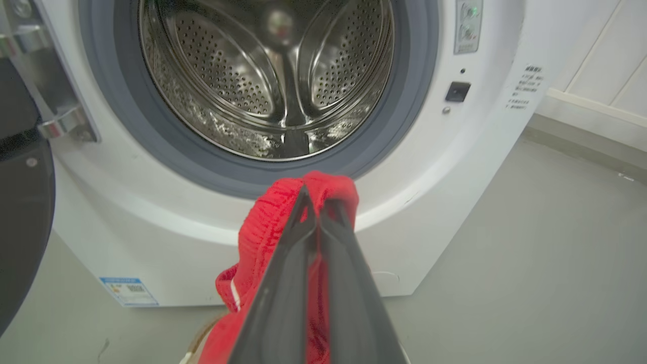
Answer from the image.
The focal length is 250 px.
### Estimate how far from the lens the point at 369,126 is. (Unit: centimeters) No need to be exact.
It's 34 cm away.

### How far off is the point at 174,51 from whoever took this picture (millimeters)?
I'd estimate 570 mm.

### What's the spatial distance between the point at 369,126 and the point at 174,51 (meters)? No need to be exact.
Just about 0.52 m.

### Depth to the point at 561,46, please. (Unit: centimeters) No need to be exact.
24 cm.

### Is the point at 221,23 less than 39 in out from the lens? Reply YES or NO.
YES

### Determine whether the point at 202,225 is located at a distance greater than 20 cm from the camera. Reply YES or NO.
YES

